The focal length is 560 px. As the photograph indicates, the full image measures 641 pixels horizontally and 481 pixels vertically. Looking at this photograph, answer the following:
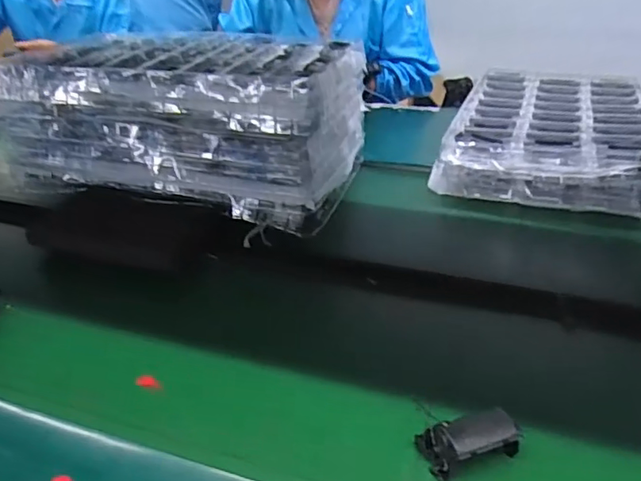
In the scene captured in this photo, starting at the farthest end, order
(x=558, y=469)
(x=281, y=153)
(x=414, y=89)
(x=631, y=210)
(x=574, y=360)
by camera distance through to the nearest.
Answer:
(x=414, y=89) > (x=631, y=210) > (x=281, y=153) > (x=574, y=360) > (x=558, y=469)

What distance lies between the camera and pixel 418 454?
46.9 centimetres

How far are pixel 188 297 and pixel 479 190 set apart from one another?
44.3cm

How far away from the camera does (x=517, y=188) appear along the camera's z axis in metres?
0.815

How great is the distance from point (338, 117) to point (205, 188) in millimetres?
209

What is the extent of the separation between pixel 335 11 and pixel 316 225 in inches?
27.24

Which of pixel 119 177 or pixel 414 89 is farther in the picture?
pixel 414 89

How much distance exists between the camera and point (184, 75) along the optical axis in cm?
69.8

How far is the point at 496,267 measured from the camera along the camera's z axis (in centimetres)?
90.7

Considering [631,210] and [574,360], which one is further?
[631,210]

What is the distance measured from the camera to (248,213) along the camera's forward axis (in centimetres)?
75.0

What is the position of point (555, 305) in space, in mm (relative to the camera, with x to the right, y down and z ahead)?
(254, 71, 626)

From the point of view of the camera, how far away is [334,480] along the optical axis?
0.477m

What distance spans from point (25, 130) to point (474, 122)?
685 millimetres

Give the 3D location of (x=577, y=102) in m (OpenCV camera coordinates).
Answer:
(0.448, -0.241, 1.014)

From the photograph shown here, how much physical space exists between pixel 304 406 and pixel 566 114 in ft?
2.292

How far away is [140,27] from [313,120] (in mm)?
957

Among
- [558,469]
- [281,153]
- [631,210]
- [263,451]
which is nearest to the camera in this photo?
[558,469]

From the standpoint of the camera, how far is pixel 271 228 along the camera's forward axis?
0.766m

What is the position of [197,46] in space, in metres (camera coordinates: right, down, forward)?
(-0.191, -0.300, 0.865)

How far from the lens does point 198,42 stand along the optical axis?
88.1 cm

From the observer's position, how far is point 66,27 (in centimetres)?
141.9

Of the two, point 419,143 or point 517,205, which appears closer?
point 517,205
